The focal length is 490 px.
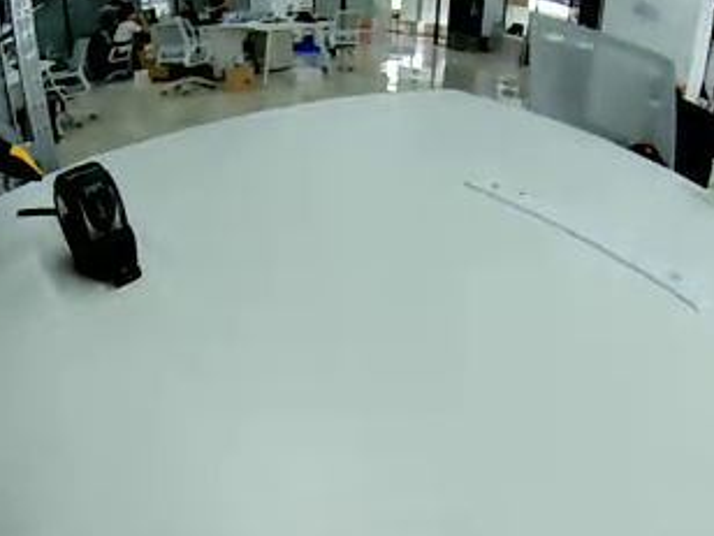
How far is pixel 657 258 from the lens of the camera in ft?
1.420

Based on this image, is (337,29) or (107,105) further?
(337,29)

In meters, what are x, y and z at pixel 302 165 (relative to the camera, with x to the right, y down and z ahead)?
(-0.058, -0.116, 0.541)

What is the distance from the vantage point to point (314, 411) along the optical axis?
0.816 ft

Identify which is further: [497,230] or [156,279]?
[497,230]

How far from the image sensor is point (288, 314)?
317mm

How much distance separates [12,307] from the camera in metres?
0.319

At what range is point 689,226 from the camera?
1.734 feet

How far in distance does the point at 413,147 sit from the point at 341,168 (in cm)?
12.6

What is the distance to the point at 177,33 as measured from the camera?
4.347 meters

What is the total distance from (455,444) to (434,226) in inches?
9.19

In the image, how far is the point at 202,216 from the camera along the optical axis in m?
0.432

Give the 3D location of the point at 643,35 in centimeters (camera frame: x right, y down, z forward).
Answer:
(214.2, -187.8, 295.3)

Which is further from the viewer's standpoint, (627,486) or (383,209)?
(383,209)

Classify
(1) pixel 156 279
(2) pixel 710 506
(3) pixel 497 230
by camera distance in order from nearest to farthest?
(2) pixel 710 506
(1) pixel 156 279
(3) pixel 497 230

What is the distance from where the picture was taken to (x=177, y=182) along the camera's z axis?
50.6cm

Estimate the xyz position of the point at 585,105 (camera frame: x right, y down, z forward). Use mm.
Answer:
(563, -429, 1086)

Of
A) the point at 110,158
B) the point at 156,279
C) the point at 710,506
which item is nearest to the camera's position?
the point at 710,506

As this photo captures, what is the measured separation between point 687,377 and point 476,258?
19.0cm

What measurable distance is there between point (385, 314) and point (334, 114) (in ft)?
1.634

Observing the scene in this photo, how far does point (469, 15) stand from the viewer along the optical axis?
5055mm

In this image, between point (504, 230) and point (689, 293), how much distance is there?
0.191 m

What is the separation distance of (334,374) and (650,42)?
155.38 inches
